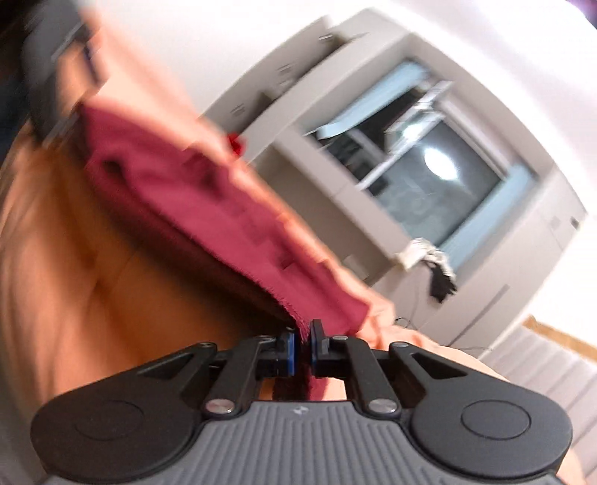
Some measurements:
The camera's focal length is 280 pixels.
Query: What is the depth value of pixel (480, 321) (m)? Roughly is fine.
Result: Pixel (480, 321) appears at a camera distance of 1.8 metres.
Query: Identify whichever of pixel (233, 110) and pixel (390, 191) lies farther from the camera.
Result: When pixel (233, 110) and pixel (390, 191) are compared by camera distance, the farther is pixel (390, 191).
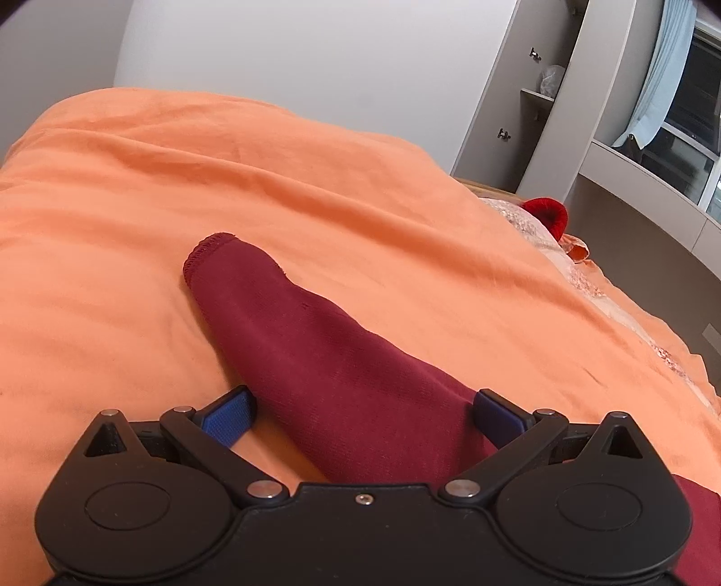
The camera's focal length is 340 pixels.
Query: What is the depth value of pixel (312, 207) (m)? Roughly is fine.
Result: Pixel (312, 207) appears at a camera distance of 0.3 metres.
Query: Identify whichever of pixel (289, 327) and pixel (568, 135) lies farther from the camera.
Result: When pixel (289, 327) and pixel (568, 135) are compared by camera distance, the farther is pixel (568, 135).
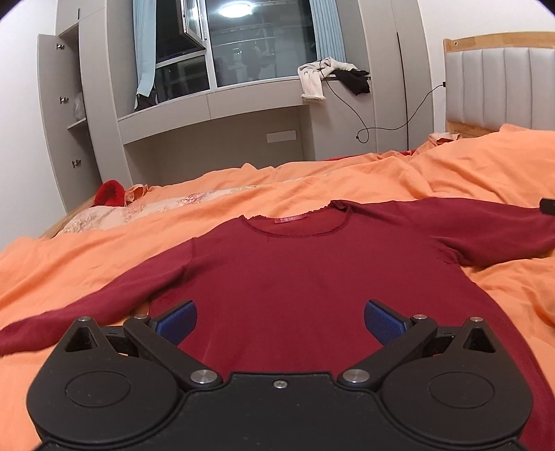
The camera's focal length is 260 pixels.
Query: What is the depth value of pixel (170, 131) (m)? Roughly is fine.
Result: Pixel (170, 131) appears at a camera distance of 2.0 metres.
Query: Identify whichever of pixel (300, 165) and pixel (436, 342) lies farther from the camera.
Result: When pixel (300, 165) and pixel (436, 342) are compared by camera distance, the farther is pixel (300, 165).
